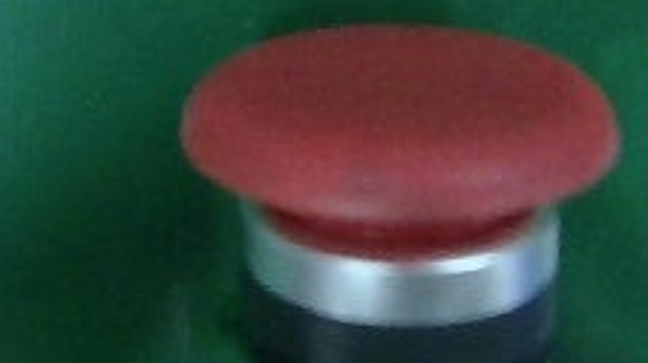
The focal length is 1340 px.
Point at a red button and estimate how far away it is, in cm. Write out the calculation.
Location: (384, 139)
Endpoints: (182, 141), (617, 141)
Apparent span = 617 − 182 = 435 px
Physical span ≈ 4.2 cm
Depth = focal length × physical span / apparent span = 1340 × 4.2 / 435 = 12.9 cm
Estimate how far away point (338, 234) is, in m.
0.127
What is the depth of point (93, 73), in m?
0.148
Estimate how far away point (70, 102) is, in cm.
14.8
